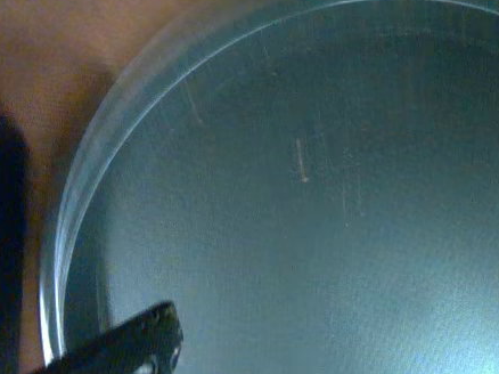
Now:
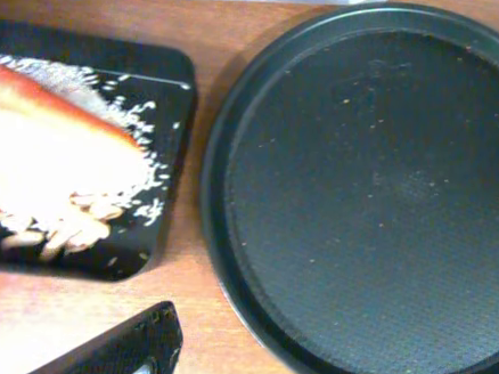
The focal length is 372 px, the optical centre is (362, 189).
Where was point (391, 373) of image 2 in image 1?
out of view
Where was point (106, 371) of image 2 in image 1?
on the gripper
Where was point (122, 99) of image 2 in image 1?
out of view
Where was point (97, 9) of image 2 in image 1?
out of view
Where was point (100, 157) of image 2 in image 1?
out of view
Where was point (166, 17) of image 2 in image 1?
out of view
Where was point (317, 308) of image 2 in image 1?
out of view
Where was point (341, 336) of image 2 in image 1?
out of view
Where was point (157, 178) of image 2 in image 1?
out of view
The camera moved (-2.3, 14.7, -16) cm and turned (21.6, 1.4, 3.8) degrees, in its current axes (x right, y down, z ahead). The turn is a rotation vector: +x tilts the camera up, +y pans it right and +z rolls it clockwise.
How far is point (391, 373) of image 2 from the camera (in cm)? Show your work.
Match in image 1: out of view, so can't triangulate
Depth by eye ≈ 29.4 cm
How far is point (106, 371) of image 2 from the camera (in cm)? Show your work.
Match in image 1: it moves with the camera, so can't triangulate
Depth by eye ≈ 6.8 cm
